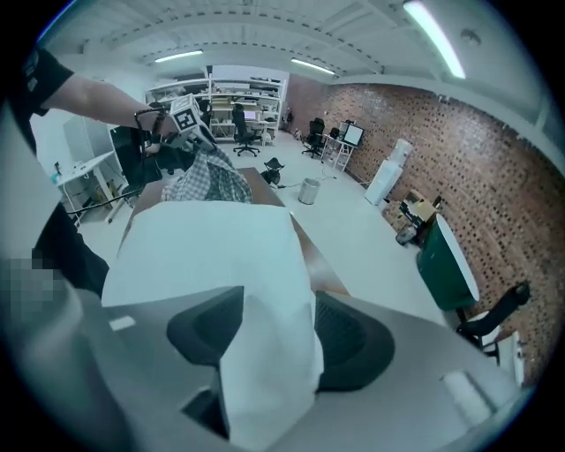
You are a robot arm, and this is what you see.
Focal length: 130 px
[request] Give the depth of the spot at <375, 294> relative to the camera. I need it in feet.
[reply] 3.4 ft
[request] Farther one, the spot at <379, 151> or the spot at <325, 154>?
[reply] the spot at <325, 154>
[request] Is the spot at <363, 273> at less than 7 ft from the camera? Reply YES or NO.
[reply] YES
